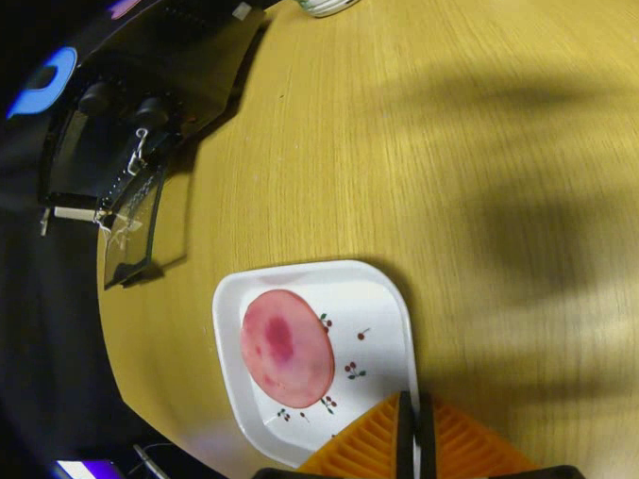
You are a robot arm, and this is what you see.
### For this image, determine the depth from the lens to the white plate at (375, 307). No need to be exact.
0.16 m

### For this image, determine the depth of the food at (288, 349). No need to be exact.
0.19 m

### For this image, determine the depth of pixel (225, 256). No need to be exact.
0.26 m

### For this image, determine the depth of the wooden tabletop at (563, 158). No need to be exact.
0.11 m

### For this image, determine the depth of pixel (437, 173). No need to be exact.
0.15 m

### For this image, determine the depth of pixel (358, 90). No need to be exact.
0.19 m

